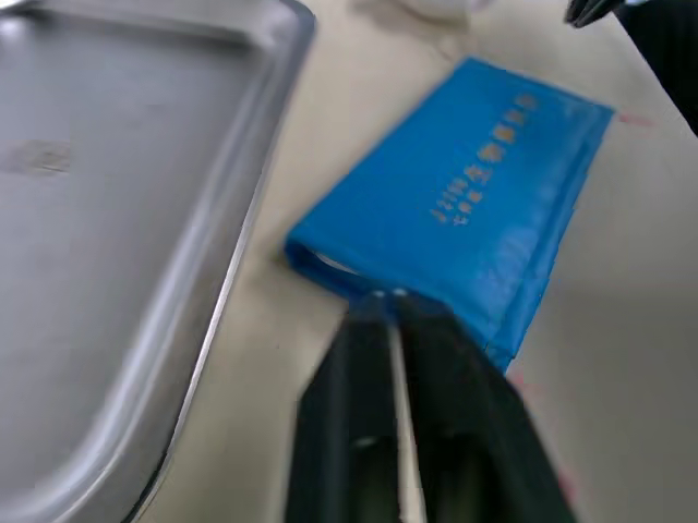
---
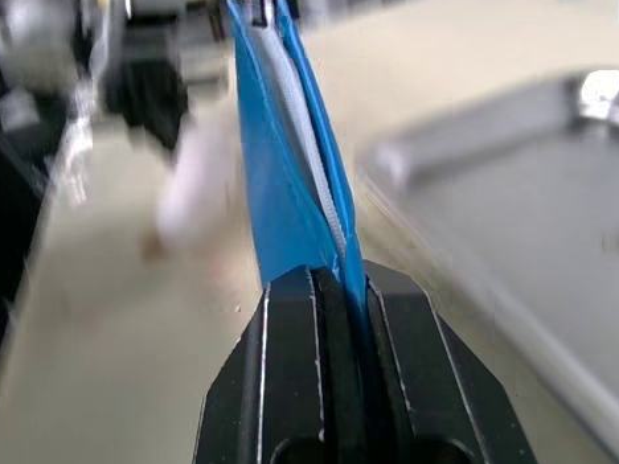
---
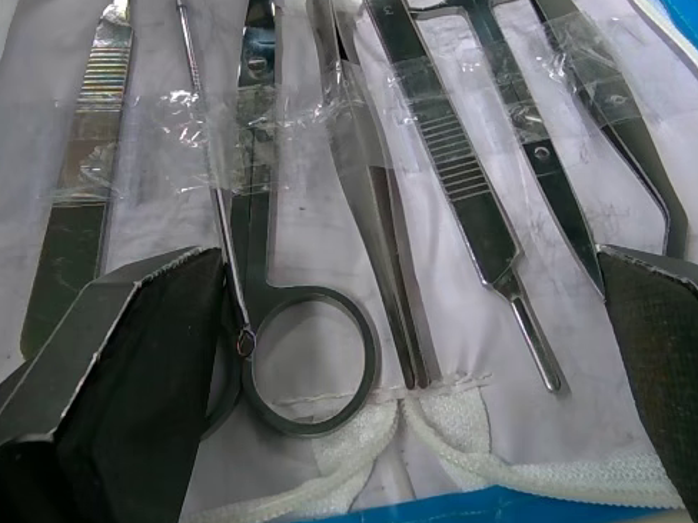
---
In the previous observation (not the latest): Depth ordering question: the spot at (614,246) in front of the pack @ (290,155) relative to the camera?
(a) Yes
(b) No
b
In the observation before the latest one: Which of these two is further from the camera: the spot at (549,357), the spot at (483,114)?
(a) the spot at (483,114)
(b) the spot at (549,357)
a
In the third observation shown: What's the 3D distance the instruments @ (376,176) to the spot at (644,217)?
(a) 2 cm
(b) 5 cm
b
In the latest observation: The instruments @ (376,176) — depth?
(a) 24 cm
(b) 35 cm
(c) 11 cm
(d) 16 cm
c
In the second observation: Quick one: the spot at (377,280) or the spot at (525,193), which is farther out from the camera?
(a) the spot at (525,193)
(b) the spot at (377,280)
a
